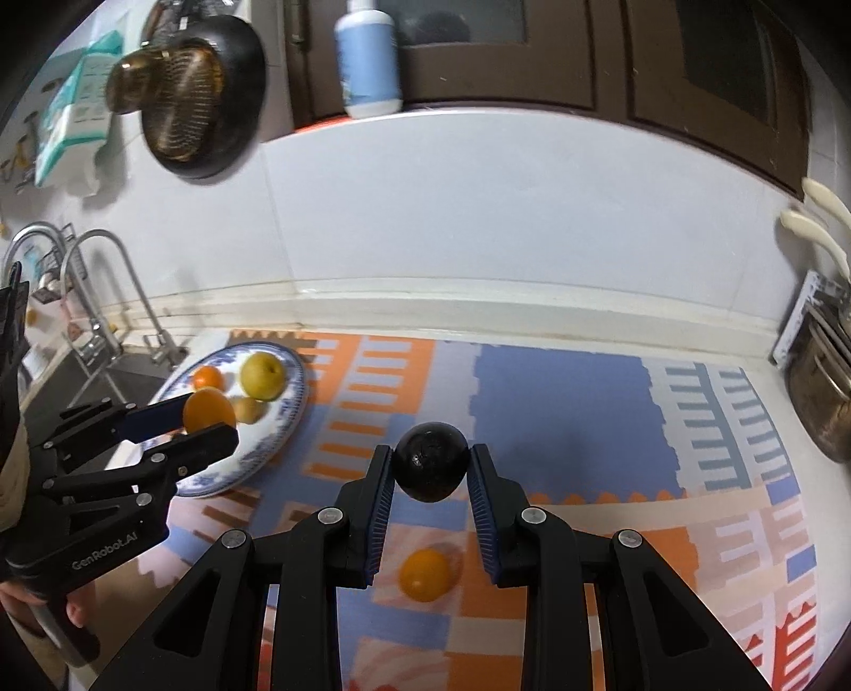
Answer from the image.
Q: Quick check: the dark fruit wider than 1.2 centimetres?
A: Yes.
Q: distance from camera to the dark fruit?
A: 10.8 centimetres.
